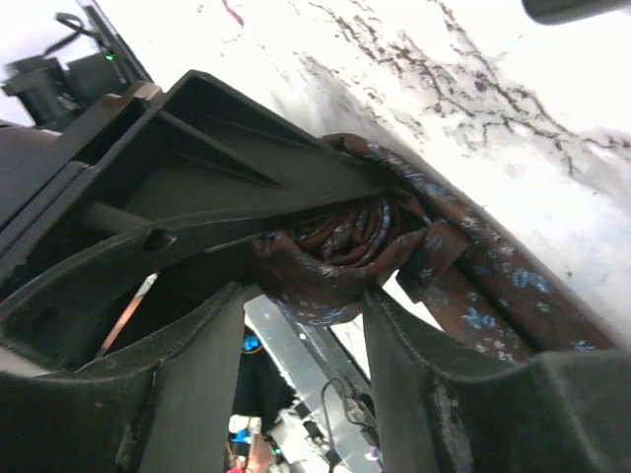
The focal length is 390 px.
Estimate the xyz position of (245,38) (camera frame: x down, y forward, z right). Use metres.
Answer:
(-0.100, 0.193, -0.037)

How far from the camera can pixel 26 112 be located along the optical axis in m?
0.438

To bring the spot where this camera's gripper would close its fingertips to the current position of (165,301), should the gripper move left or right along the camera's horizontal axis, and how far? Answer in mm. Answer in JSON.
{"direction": "left", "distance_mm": 54}

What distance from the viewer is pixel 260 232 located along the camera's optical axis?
0.413 ft

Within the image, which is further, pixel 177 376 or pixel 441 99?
pixel 441 99

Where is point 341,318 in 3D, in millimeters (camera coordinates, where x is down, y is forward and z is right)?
(29, 141, 9)

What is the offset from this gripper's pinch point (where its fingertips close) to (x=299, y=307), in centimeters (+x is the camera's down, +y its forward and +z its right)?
(0.5, -1.3, -0.1)

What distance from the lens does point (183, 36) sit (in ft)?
0.868

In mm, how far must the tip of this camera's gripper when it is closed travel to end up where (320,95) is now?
81

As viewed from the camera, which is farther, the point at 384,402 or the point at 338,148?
the point at 338,148

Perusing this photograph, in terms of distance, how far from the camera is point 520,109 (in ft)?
0.303

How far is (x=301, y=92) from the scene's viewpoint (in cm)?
17.4

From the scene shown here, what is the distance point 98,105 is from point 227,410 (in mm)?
109

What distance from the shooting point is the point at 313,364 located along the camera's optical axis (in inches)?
19.45

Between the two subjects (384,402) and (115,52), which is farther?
(115,52)

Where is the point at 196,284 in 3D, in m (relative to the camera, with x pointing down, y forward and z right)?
(0.018, 0.156, -0.049)

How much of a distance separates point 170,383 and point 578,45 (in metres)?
0.103

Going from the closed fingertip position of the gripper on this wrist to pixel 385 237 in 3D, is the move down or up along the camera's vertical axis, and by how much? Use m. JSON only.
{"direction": "up", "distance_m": 0.020}

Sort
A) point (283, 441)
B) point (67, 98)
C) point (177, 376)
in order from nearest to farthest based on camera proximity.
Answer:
point (177, 376) < point (67, 98) < point (283, 441)

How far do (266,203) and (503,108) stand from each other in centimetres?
7.2

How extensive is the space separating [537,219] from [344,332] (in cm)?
22.9

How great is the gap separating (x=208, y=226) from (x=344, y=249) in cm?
4.5

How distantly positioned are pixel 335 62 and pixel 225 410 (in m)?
0.123

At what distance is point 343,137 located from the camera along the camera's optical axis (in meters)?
0.148

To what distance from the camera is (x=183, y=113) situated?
13.6cm

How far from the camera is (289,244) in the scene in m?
0.125

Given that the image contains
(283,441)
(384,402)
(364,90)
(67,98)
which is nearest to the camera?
(384,402)
